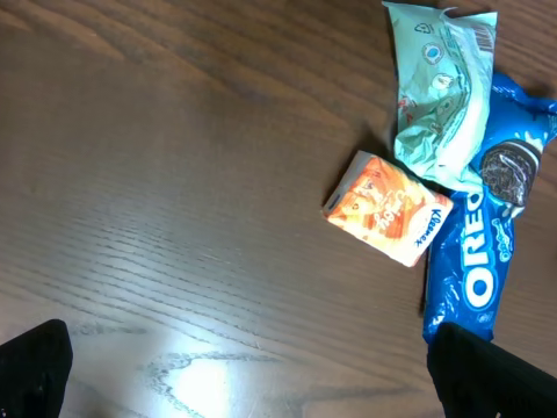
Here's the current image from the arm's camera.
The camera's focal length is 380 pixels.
The camera sees the surface at <16, 24> at a depth of 22.8 centimetres.
Measured from the camera, the surface at <259, 221> is 27.4 centimetres away.
The distance between the lens and the surface at <454, 282> is 27.7 centimetres.
The camera sees the surface at <485, 210> at a depth of 26.9 centimetres.
The surface at <16, 24> and the surface at <485, 210> are 33.5 centimetres apart.
The distance from the camera to the surface at <67, 300> comes out to 26.1 centimetres.
